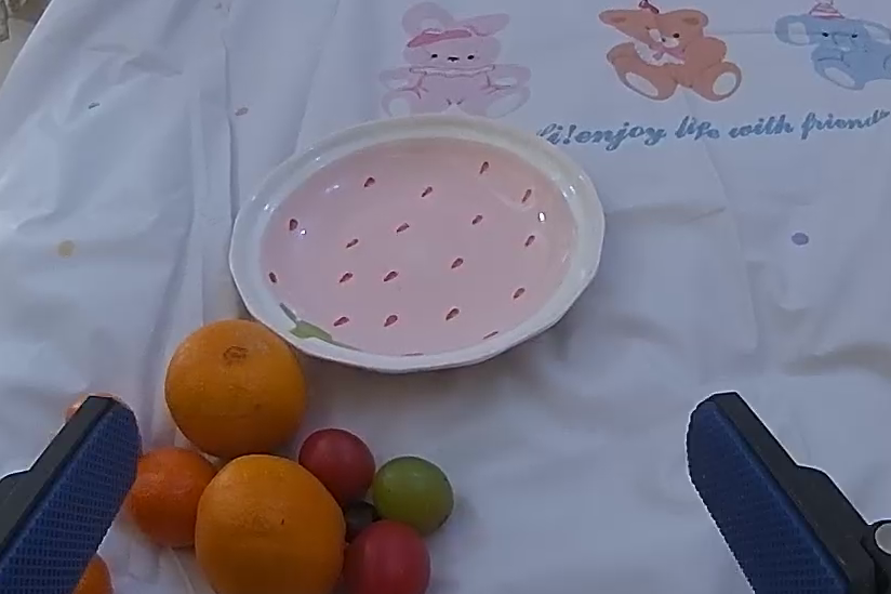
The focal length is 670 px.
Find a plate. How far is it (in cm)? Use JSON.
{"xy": [414, 240], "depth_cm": 38.0}
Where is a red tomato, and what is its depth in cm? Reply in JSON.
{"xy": [389, 558], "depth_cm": 21.5}
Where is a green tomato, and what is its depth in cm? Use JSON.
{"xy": [408, 490], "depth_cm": 24.3}
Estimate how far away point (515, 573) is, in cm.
22.0
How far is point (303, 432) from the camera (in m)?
0.288
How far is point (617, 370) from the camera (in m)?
0.287
